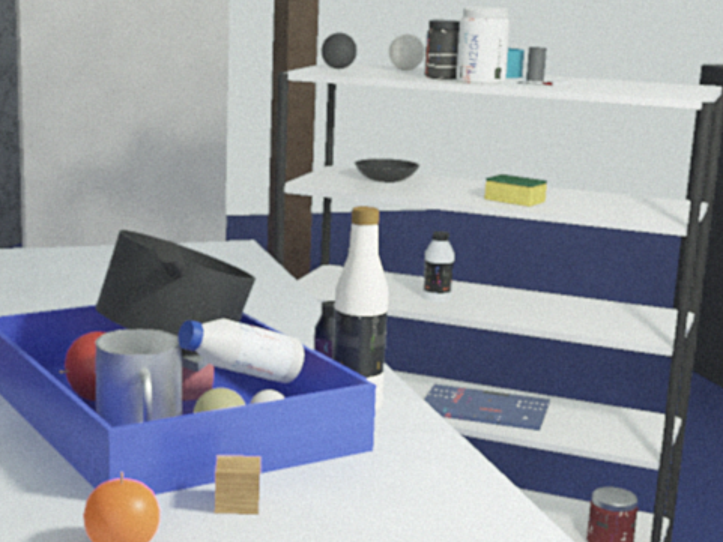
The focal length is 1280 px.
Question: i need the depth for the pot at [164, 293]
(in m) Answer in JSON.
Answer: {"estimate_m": 1.41}

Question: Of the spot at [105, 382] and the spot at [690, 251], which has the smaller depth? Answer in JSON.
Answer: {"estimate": "spot at [105, 382]"}

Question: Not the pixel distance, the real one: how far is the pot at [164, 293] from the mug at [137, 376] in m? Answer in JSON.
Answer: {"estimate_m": 0.14}

